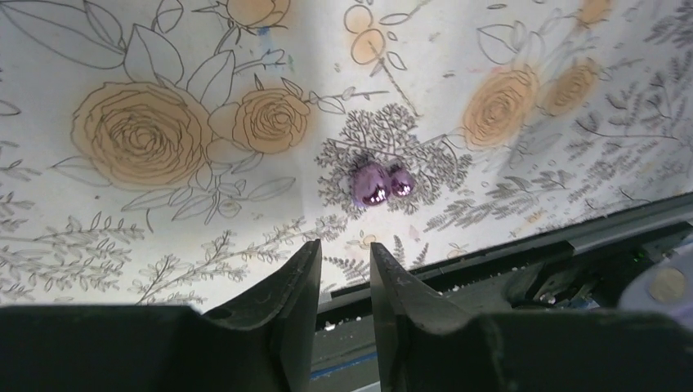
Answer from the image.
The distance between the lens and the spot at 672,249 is 37.5 cm.
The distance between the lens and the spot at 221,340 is 4.2 cm.
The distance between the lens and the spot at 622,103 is 19.5 cm.
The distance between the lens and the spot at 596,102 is 18.6 cm.
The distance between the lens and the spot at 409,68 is 13.2 cm.
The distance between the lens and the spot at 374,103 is 13.7 cm.
